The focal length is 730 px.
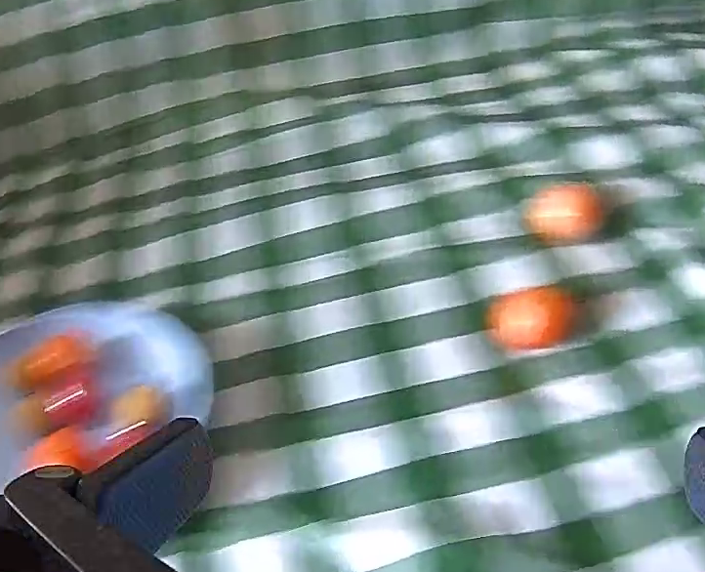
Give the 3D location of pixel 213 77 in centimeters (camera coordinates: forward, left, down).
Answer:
(70.9, 14.4, -20.8)

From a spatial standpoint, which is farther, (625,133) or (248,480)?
(625,133)

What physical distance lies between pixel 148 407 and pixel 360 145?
316 millimetres

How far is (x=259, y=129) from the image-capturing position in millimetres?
667

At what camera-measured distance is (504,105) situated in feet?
2.107

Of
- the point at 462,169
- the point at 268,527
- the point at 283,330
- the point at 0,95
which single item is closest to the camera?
the point at 268,527

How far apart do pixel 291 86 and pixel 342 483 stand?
1.542 ft

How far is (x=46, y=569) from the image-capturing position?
0.259 feet

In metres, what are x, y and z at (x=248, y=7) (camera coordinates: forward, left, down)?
(0.682, 0.108, -0.273)

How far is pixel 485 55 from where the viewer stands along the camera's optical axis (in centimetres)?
71.2

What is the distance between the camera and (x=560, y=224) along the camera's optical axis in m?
0.481

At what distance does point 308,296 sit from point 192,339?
0.269 feet

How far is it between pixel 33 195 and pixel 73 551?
25.62 inches

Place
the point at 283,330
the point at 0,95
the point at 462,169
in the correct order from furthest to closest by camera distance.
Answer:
the point at 0,95, the point at 462,169, the point at 283,330

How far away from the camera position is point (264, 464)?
379 mm

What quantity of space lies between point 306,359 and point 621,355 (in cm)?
18.6

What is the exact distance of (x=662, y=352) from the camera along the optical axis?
39.2cm

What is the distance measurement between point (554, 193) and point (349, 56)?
0.313m

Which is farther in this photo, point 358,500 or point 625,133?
point 625,133

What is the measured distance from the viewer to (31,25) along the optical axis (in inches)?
26.40

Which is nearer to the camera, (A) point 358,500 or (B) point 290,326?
(A) point 358,500

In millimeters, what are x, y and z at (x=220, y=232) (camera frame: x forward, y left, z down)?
(560, 103, -41)

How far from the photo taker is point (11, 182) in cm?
68.4
